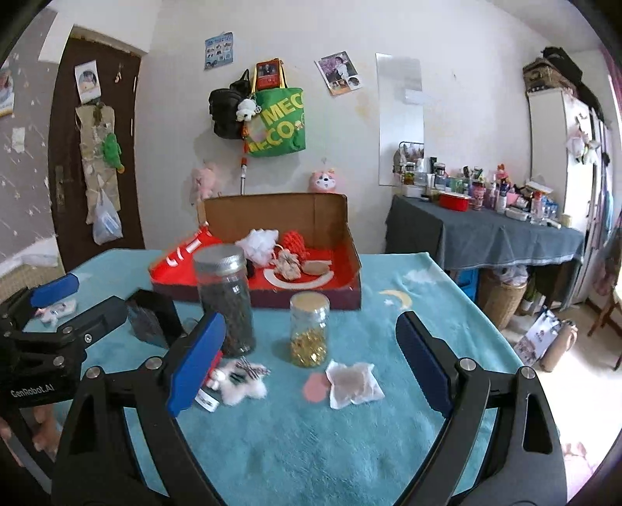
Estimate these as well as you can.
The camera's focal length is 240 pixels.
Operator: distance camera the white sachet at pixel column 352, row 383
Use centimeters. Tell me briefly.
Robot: Somewhere near 21 centimetres.
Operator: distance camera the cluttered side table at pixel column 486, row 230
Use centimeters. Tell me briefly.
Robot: Somewhere near 75 centimetres.
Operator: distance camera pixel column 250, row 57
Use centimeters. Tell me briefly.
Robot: Somewhere near 114 centimetres.
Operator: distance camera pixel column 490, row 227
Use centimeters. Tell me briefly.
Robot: Somewhere near 74 centimetres.
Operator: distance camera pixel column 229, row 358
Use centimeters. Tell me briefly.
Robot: Somewhere near 26 centimetres.
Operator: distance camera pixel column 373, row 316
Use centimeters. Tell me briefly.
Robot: Somewhere near 34 centimetres.
